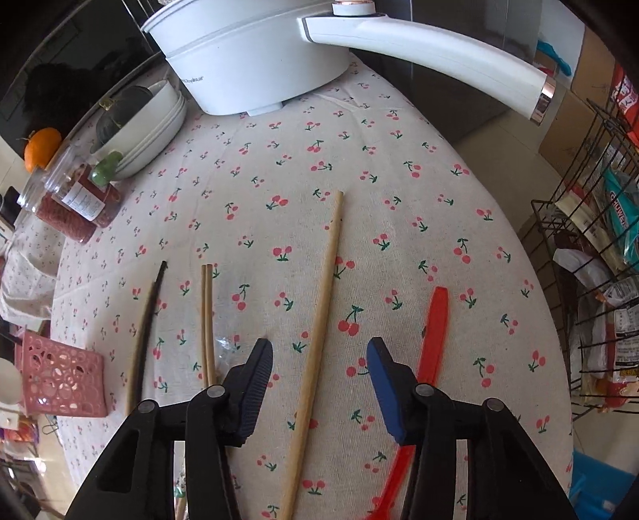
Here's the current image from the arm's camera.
The estimated depth of the surface at (376,320) from the camera is 0.139 m.
From the camera's viewpoint, the farther of the surface at (464,236) and the surface at (392,158) is the surface at (392,158).
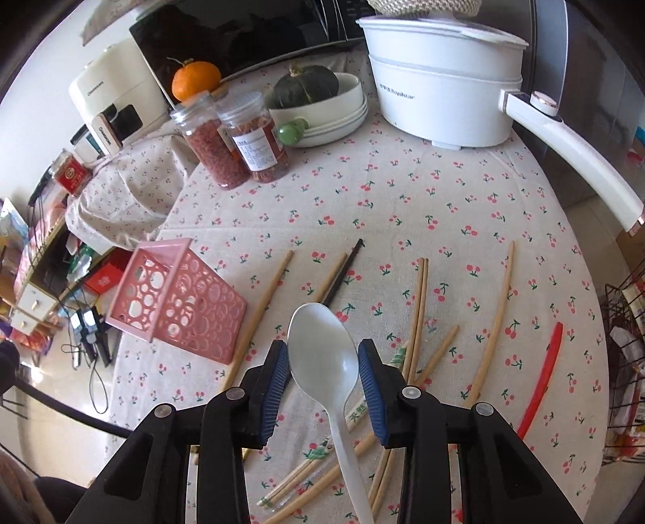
The estimated depth of the surface at (114,256) from the camera is 0.727 m.
From the camera's viewpoint, the farther of the surface at (329,467) and the surface at (441,331) is the surface at (441,331).
